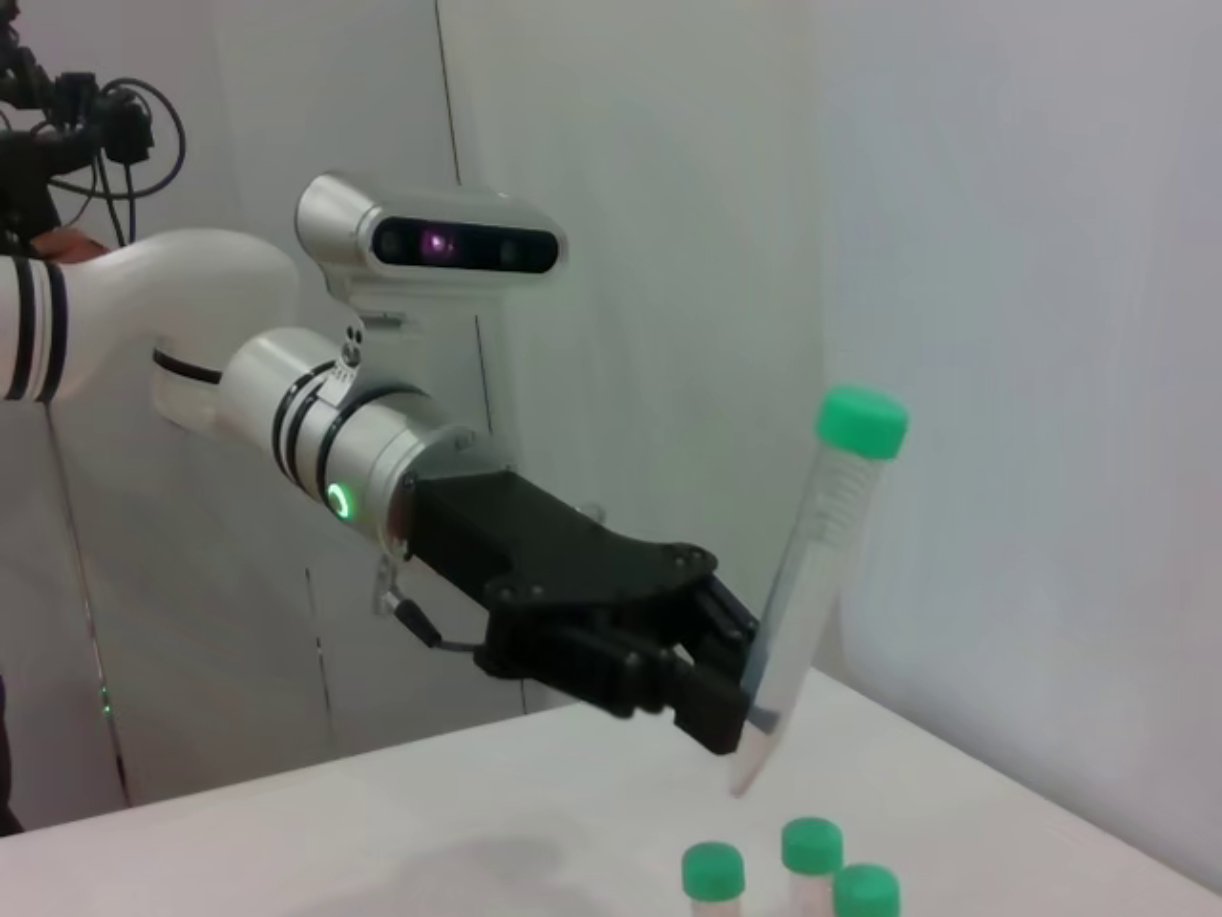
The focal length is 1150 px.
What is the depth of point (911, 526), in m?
0.814
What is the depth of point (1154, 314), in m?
0.594
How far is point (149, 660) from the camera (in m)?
1.539
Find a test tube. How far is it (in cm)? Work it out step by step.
Position in the image: (715, 877)
Edges: (684, 879), (743, 879)
Apparent span = 743 - 684 = 59 px
Physical span: about 2.0 cm
Distance = focal length * physical span / apparent span = 1150 * 2.0 / 59 = 39.0 cm
